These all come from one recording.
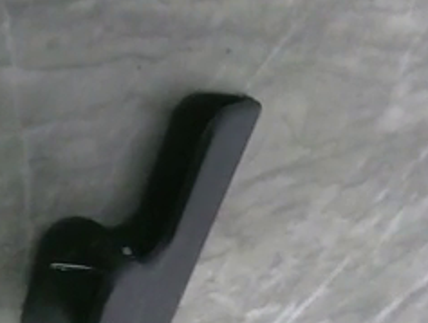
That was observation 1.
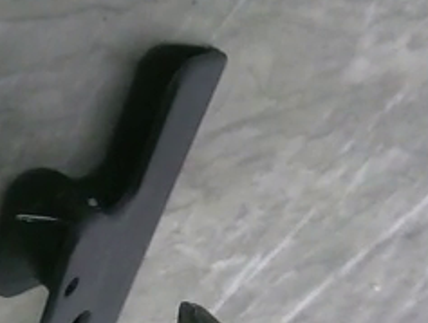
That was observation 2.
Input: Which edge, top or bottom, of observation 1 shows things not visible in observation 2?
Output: top
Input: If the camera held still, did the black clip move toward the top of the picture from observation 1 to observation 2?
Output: yes
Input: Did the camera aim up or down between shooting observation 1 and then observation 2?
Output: down
